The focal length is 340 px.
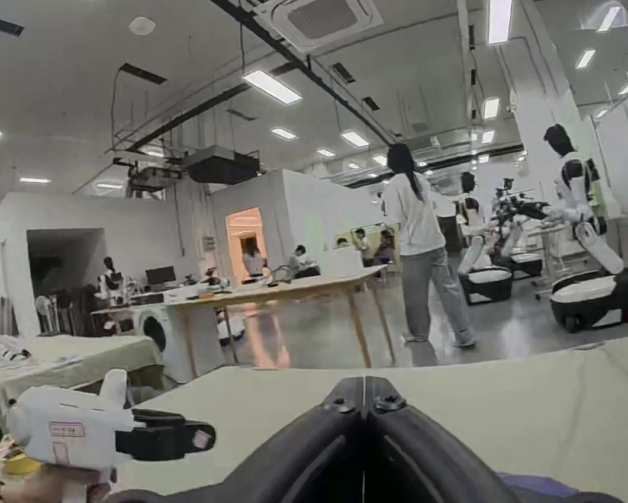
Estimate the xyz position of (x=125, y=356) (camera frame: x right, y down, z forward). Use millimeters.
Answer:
(-1248, 681, 1933)

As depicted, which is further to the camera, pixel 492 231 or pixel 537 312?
pixel 492 231

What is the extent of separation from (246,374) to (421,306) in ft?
5.72

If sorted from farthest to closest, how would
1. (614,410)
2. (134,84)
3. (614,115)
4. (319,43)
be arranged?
(134,84) > (319,43) > (614,115) > (614,410)

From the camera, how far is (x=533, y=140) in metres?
4.68

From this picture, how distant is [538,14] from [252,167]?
6.90 m

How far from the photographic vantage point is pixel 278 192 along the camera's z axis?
24.994 ft

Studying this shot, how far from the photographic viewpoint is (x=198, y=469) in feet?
2.21

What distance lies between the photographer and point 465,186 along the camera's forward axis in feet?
11.85

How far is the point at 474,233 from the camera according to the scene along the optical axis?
3.50 m

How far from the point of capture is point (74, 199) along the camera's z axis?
20.091 ft

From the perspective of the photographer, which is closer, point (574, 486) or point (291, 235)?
point (574, 486)

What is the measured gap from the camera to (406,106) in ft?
29.27

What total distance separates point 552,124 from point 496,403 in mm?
5739

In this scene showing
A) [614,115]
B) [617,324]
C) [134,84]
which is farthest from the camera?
[134,84]

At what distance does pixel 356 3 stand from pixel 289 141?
273.65 inches

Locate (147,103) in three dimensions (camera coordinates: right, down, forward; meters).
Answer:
(-4.115, -3.454, 7.033)

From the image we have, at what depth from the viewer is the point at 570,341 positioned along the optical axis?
5.778ft

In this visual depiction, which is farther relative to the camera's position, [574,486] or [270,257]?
[270,257]

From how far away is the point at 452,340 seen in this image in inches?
103.84

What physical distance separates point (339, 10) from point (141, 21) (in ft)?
6.39

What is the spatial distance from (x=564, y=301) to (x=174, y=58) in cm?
734.2

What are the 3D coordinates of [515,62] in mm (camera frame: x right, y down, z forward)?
(3525, -3440, 4655)
